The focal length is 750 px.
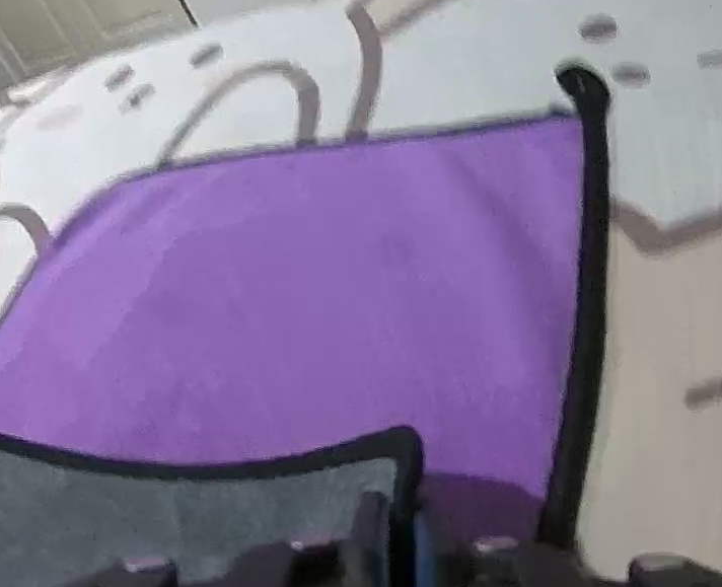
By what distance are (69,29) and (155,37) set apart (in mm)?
367

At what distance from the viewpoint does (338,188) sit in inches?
12.47

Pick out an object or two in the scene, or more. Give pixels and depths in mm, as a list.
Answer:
- towel (304, 298): 279 mm

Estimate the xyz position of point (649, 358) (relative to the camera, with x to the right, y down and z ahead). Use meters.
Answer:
(0.086, 0.019, 0.213)

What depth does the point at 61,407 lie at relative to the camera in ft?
0.954

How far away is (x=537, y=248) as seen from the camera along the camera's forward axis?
25.2cm

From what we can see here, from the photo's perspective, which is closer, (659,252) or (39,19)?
(659,252)

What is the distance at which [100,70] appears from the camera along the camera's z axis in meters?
0.545

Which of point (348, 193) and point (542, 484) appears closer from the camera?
point (542, 484)

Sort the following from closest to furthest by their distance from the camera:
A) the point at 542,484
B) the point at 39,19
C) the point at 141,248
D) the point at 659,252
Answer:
the point at 542,484, the point at 659,252, the point at 141,248, the point at 39,19

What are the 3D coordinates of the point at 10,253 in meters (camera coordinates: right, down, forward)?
(-0.204, -0.025, 0.406)

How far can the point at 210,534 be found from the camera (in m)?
0.191

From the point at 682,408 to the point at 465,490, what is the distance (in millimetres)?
66

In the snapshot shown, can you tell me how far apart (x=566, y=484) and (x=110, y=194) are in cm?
29.6

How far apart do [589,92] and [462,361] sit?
14.4cm

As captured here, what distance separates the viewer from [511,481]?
0.199 metres

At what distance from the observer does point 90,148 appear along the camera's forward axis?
45.6cm

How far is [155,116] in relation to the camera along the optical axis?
0.444m
